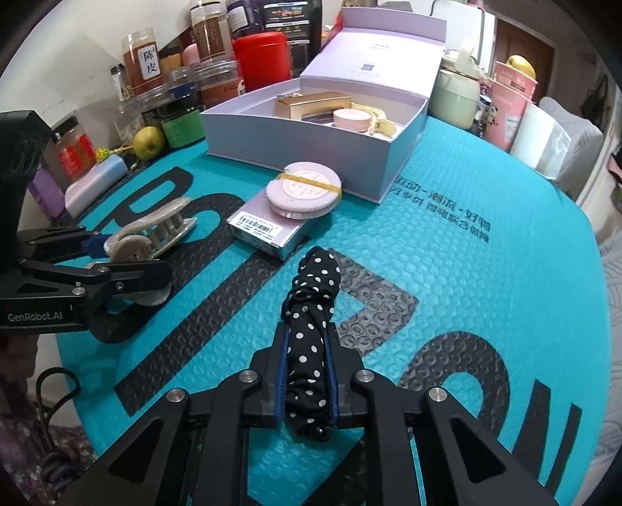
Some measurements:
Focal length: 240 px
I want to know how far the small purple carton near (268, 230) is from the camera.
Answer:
6.1in.
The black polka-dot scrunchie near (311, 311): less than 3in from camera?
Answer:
No.
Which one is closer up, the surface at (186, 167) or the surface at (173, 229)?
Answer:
The surface at (173, 229).
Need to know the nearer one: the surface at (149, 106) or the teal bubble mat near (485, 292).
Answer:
The teal bubble mat near (485, 292).
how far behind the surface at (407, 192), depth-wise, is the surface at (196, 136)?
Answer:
3.3in.
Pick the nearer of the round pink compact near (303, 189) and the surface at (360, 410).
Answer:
The surface at (360, 410).
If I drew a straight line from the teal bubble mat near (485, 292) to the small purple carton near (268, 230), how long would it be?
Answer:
6.3in.
